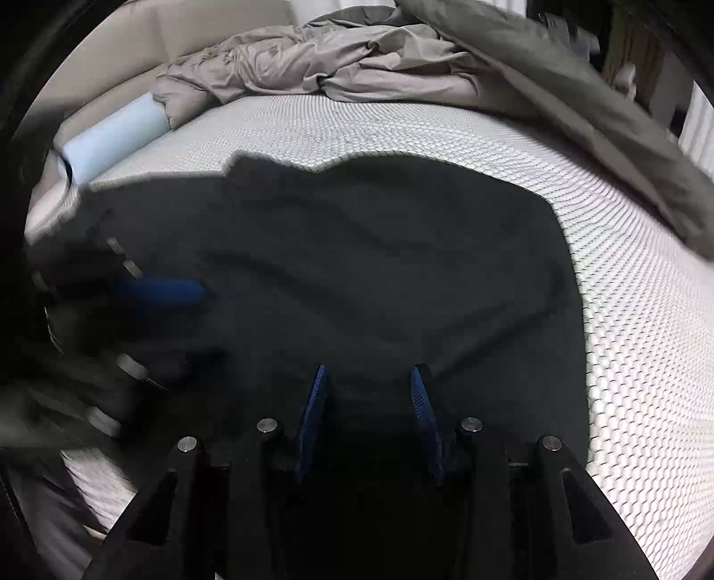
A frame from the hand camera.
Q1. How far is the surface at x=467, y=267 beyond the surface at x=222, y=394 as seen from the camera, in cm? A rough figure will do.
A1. 4cm, approximately.

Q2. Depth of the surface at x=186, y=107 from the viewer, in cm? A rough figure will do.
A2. 57cm, roughly.

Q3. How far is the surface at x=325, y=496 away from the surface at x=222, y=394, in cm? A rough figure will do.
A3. I'd say 7cm.

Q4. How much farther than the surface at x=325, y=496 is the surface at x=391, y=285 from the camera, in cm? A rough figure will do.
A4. Roughly 6cm.

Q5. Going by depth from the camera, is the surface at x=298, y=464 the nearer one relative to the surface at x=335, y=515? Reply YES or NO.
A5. YES.

